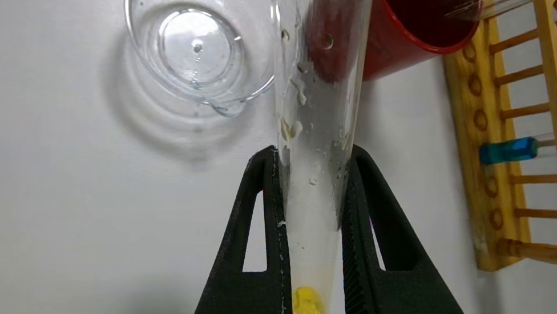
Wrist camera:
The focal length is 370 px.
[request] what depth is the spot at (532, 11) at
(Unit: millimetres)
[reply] I'd estimate 395 millimetres.
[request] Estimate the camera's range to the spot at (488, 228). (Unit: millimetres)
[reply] Close to 318 millimetres.
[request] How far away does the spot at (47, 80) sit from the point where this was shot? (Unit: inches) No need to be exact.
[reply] It's 8 inches away.
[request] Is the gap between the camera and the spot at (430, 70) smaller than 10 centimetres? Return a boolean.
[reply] False
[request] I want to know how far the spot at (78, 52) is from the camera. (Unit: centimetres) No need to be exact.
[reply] 20 centimetres from the camera.
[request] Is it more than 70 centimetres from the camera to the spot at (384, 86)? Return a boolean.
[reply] False
